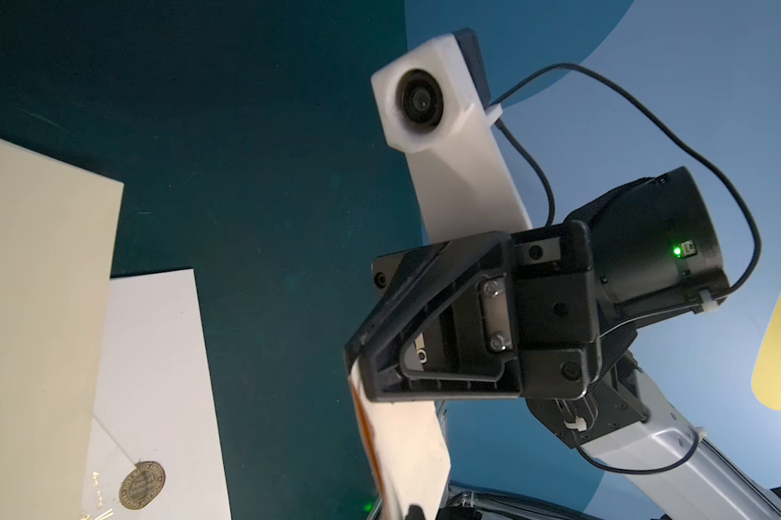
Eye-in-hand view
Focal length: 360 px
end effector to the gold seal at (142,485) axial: 0.079 metres.
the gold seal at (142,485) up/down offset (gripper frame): Down by 0.091 metres.
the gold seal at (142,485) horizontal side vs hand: Left.
